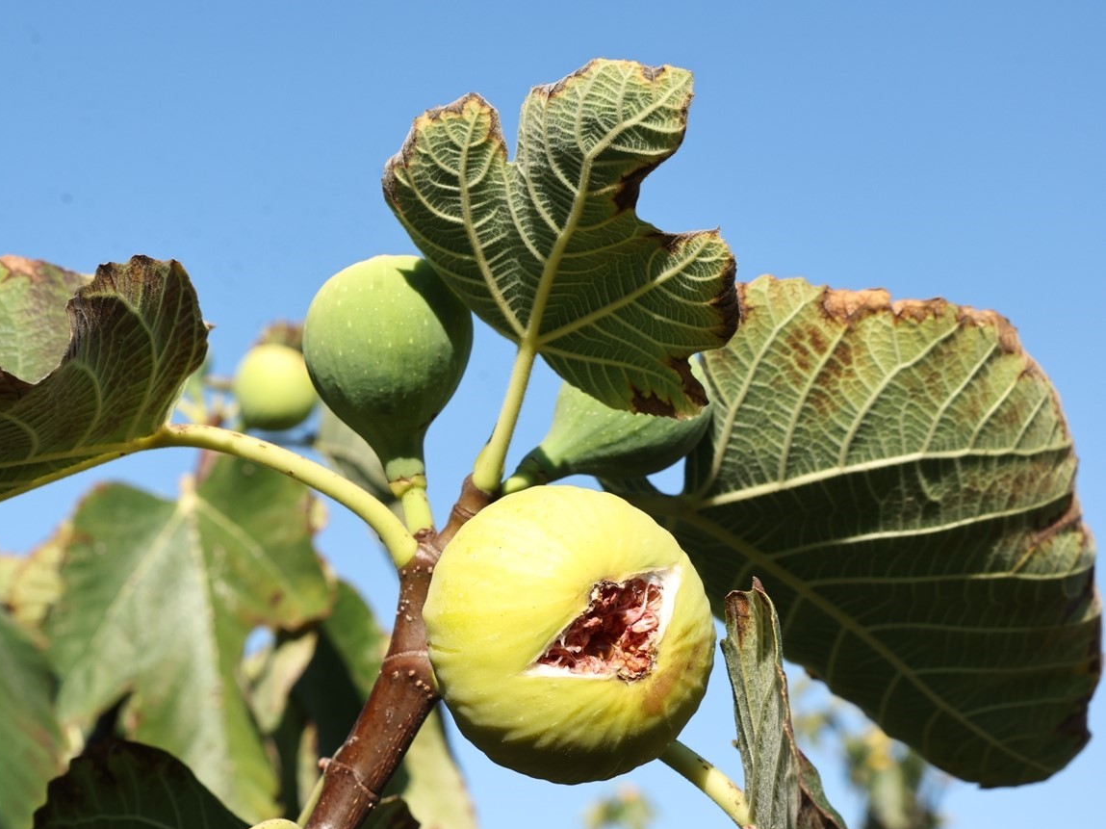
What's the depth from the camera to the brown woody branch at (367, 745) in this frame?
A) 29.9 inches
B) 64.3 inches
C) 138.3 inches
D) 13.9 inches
D)
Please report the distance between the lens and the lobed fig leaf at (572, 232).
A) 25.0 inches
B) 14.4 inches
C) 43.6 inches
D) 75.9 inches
B)
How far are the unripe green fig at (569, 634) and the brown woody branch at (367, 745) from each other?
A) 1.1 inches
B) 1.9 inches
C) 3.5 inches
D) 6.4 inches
B)
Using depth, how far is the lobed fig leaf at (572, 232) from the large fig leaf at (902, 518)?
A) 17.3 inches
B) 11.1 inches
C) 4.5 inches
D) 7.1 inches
C)
